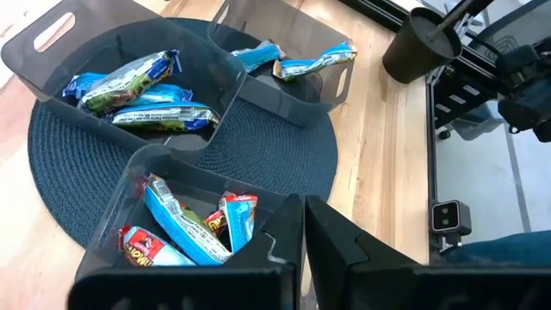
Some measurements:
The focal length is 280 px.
(1) Depth estimate for the spot at x=487, y=135, please.
Solution: 203.2 cm
(2) What's the distance from my viewpoint to the spot at x=114, y=203?
Solution: 23.4 cm
(3) Camera distance of the spot at x=331, y=58?
Solution: 40.6 cm
(4) What's the depth to the spot at x=27, y=288?
Solution: 24.6 cm
(5) Estimate the distance between the camera and the spot at x=109, y=211.
Solution: 23.0 cm
